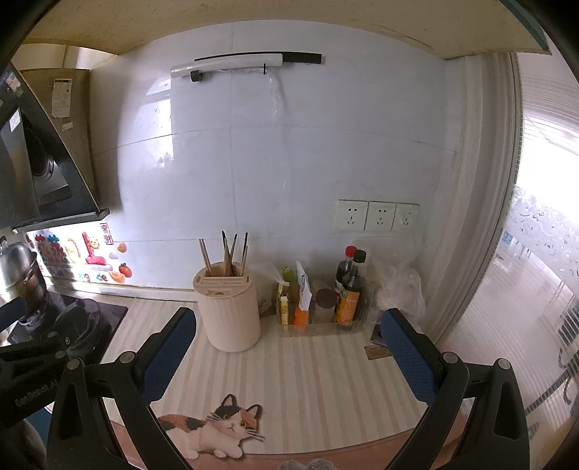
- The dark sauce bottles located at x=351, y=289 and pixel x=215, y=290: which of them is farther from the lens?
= dark sauce bottles located at x=351, y=289
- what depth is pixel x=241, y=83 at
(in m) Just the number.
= 0.361
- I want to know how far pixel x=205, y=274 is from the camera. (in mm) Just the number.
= 472
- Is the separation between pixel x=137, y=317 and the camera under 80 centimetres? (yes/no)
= yes
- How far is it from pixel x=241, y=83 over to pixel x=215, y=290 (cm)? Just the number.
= 42.9
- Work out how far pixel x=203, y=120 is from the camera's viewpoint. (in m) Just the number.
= 0.393
